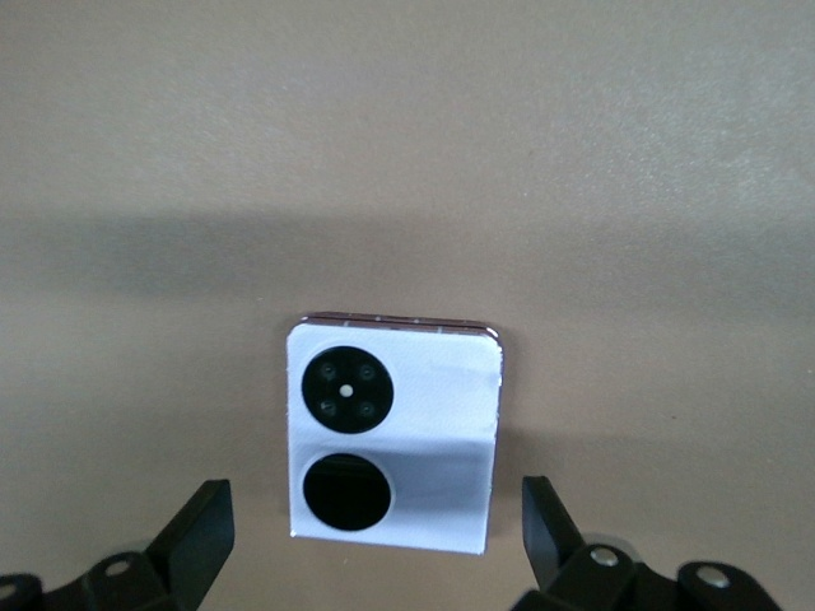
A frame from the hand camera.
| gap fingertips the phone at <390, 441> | 0.016 m |
